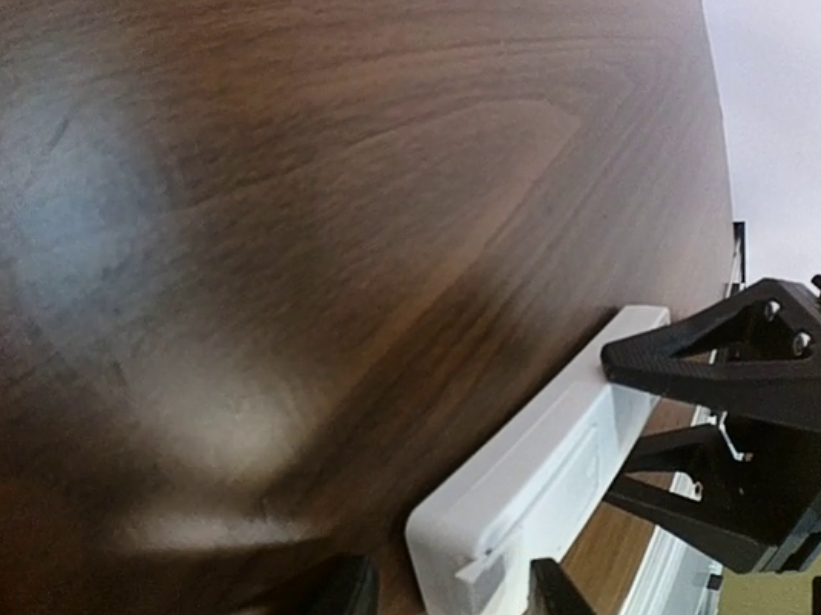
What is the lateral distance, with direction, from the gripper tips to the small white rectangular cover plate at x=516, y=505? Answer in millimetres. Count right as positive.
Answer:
+13
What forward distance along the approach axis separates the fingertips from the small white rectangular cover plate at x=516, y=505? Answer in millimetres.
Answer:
13
